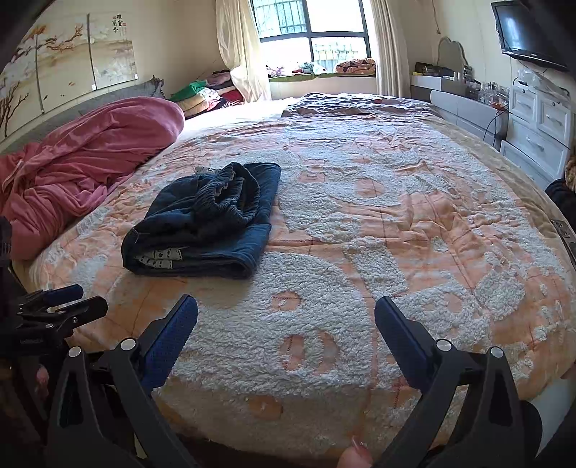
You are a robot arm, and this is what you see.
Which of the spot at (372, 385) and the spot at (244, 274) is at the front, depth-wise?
The spot at (372, 385).
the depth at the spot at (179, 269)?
0.216 m.
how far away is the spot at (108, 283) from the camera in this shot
0.222 m.
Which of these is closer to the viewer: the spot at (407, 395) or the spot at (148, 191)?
The spot at (407, 395).
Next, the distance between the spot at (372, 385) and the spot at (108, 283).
0.315 m.
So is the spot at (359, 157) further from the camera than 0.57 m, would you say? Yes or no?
No.
